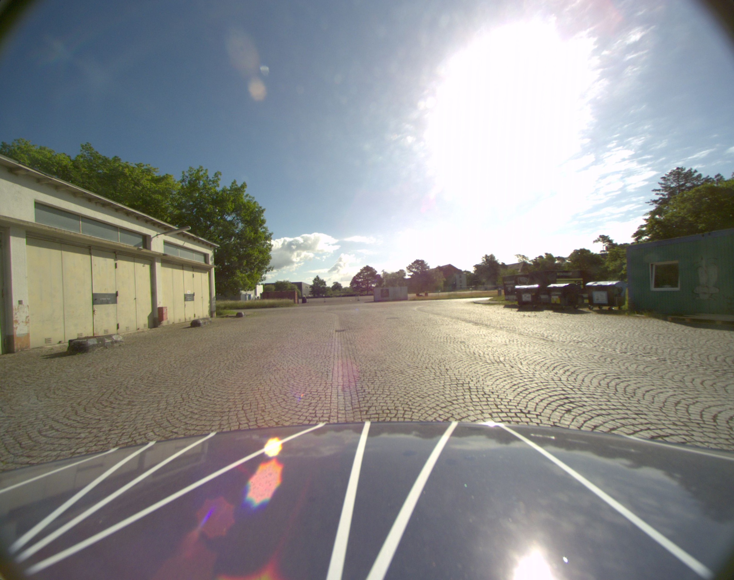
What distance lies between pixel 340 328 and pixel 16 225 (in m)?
11.1

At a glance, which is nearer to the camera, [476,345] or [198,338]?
[476,345]

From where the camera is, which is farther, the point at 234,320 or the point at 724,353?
the point at 234,320

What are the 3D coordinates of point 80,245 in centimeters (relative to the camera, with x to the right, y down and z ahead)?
(-1078, -175, 965)

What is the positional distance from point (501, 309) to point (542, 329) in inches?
307

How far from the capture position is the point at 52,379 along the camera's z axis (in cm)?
553

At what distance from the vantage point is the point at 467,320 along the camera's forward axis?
13.3 metres

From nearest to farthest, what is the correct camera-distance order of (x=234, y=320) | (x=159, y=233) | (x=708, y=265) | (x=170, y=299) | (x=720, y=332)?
(x=720, y=332) < (x=708, y=265) < (x=159, y=233) < (x=170, y=299) < (x=234, y=320)

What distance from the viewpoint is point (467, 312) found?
16.9 metres

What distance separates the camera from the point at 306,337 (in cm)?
1030

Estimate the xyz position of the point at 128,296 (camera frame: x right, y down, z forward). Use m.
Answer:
(-11.08, 0.15, 11.90)

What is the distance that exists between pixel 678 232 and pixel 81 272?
41.0 m

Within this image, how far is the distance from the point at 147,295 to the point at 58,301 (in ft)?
13.7

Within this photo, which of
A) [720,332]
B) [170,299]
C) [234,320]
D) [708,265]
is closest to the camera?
[720,332]

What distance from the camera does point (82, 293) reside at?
9.79 metres

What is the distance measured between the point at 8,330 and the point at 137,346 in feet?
9.62

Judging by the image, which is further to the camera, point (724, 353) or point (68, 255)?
point (68, 255)

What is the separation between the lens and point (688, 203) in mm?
24680

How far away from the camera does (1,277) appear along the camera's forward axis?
7.46 m

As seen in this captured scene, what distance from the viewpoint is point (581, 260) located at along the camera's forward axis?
248 feet

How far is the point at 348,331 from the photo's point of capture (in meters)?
11.7

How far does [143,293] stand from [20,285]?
517 centimetres

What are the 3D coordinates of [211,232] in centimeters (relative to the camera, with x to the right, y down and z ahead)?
(-1513, -576, 2481)
